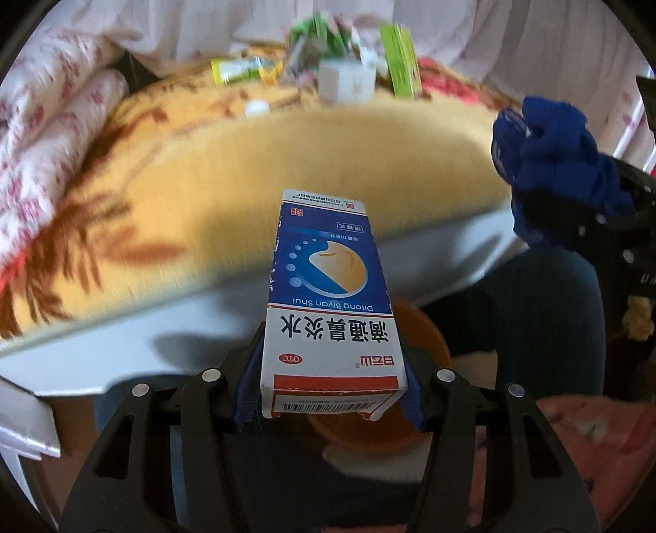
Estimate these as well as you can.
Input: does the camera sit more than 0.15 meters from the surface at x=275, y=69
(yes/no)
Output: Yes
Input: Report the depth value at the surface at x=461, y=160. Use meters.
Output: 0.211 meters
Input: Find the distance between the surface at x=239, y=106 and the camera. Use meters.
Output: 0.287 meters
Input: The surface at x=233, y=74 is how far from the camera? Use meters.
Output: 0.319 meters
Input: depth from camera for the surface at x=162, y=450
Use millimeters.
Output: 48 millimeters
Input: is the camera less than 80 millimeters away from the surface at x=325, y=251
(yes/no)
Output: No
